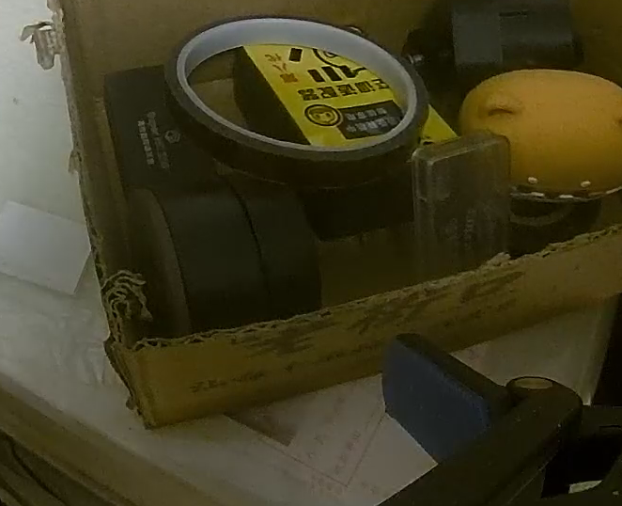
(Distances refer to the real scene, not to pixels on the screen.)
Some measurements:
est. distance pixel (607, 205) to pixel (202, 46) = 16.3 cm.
depth to pixel (607, 205) = 25.0 cm.
camera proximity pixel (264, 241) vs pixel (202, 46) = Pixel (264, 241).
pixel (478, 420) distance from viewpoint = 10.7 cm.
pixel (172, 4) depth (from camera) = 23.1 cm.
camera range to pixel (405, 244) = 23.0 cm.
